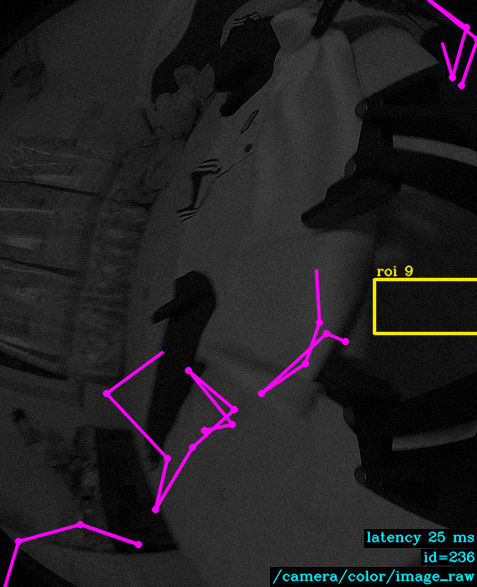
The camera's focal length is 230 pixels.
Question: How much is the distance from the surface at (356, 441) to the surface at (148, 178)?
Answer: Roughly 131.5 centimeters.

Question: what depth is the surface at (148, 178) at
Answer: Roughly 103.0 centimeters.

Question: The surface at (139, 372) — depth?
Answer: Roughly 69.0 centimeters.

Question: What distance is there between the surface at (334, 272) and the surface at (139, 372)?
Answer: Roughly 76.5 centimeters.

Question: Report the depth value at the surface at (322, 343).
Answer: Roughly 10.8 centimeters.

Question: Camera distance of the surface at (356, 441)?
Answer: Roughly 10.0 centimeters.

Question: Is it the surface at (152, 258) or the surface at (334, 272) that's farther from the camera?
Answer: The surface at (152, 258).

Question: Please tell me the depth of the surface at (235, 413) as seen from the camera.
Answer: Roughly 20.5 centimeters.

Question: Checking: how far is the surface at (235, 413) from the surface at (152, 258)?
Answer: Roughly 74.5 centimeters.

